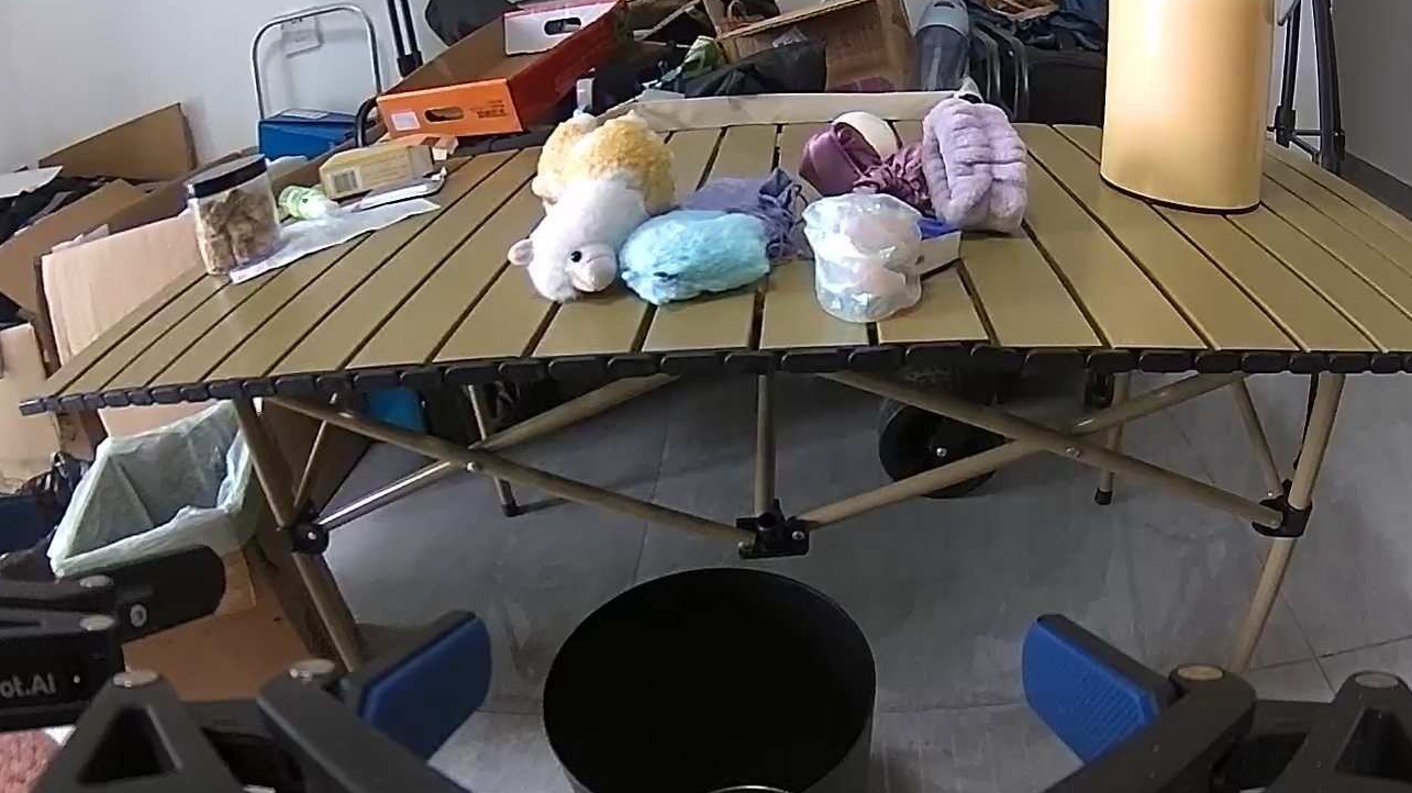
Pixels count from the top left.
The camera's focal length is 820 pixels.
Would you say the black bin at column 711, row 699 or the table at column 1253, row 296 is farther from the camera?
1) the black bin
2) the table
1) the black bin
With the gripper opened to 3 cm, will the crumpled plastic wrap at column 863, row 255 fit between the fingers?
1) No
2) Yes
1) No
Length of the straight line joining the soft toys at column 692, row 255 and the table at column 1253, row 296?
1) 51.9 cm
2) 33.9 cm
2) 33.9 cm
